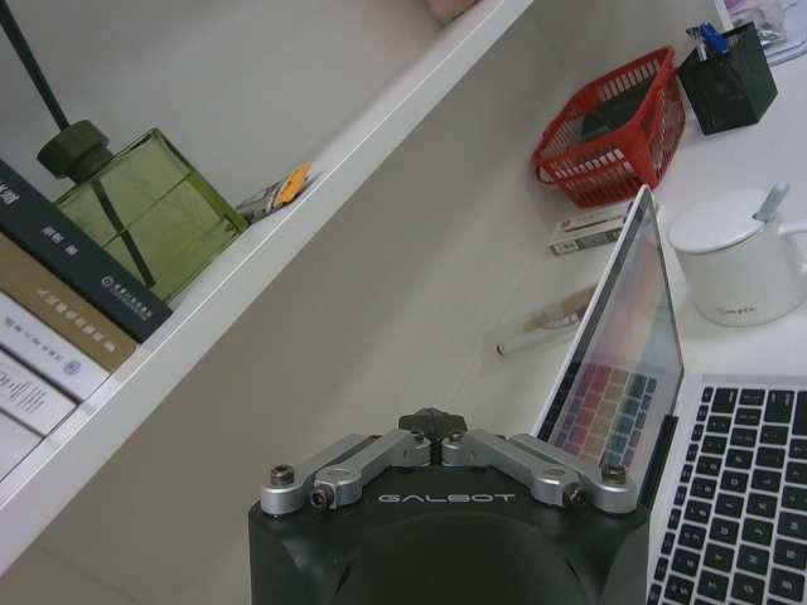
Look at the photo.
The breadth of the lid located at 77,151 is about 4.0 cm.
Of the white mug located at 740,261 and the bottle located at 139,201, the camera is closer to the bottle.
Along the camera's viewing axis, the lid located at 77,151 is 30.8 cm out.
